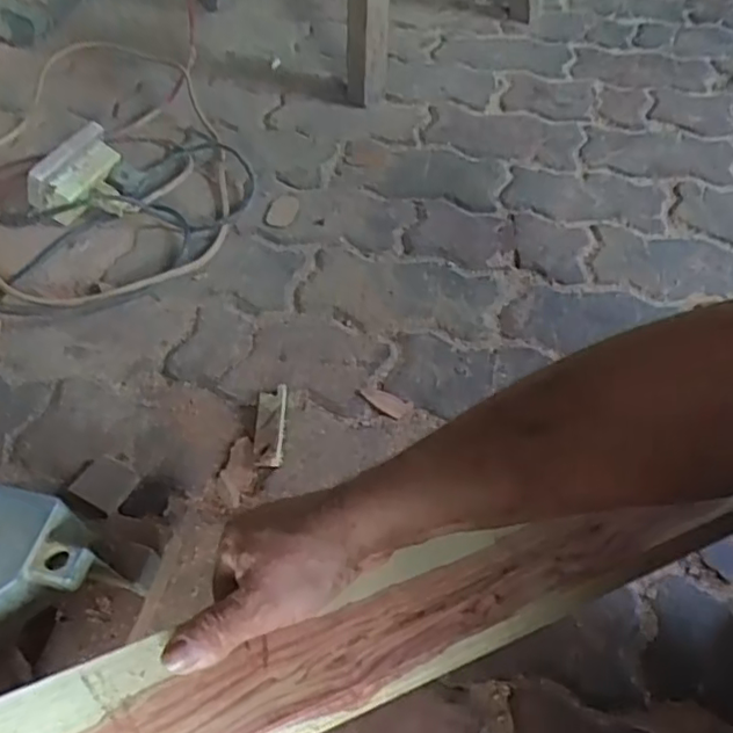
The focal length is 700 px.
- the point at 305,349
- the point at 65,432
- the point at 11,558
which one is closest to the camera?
the point at 11,558

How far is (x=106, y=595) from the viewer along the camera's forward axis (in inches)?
19.97

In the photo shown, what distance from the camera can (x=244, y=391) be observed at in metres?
0.678

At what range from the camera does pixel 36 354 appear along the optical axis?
0.697 metres

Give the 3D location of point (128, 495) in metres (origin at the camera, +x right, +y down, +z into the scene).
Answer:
(-0.208, 0.113, 0.608)

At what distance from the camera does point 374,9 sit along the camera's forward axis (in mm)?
921

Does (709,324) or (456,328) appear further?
(456,328)

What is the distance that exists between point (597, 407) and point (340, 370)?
1.303 feet

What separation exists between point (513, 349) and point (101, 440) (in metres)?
0.417

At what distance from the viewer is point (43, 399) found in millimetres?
668

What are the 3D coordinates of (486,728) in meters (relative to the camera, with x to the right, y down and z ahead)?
(0.087, 0.264, 0.506)

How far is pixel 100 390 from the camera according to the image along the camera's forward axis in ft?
2.230

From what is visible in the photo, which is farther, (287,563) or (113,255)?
(113,255)

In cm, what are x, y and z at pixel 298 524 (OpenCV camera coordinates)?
(-3.7, 8.7, 38.2)

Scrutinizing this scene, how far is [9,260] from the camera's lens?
2.562ft

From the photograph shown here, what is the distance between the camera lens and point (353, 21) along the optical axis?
94.9cm

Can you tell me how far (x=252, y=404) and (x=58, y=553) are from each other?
251mm

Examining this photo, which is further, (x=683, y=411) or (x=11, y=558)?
(x=11, y=558)

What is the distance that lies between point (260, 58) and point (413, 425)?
69.1 cm

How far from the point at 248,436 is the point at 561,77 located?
0.787 meters

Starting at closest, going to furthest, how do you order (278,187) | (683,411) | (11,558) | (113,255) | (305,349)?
(683,411)
(11,558)
(305,349)
(113,255)
(278,187)

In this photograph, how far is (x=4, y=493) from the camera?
47.0cm

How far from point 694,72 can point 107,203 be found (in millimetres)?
902
